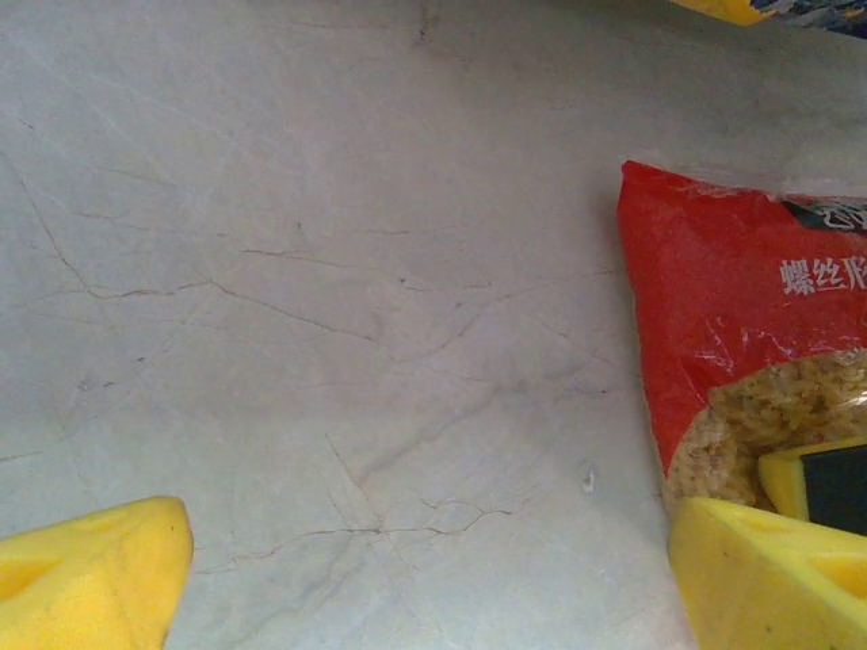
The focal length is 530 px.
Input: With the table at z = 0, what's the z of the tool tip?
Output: About 96 mm
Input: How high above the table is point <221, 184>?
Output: About 0 mm
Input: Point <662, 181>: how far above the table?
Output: About 27 mm
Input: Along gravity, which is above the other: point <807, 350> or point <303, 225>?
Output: Point <807, 350>
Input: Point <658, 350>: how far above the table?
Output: About 18 mm
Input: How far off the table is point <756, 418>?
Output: About 36 mm
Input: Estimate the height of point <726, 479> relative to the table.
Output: About 24 mm
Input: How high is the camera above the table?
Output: About 189 mm
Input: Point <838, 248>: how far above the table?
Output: About 51 mm
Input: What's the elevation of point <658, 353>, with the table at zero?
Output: About 17 mm
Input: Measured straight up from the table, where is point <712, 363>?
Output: About 33 mm
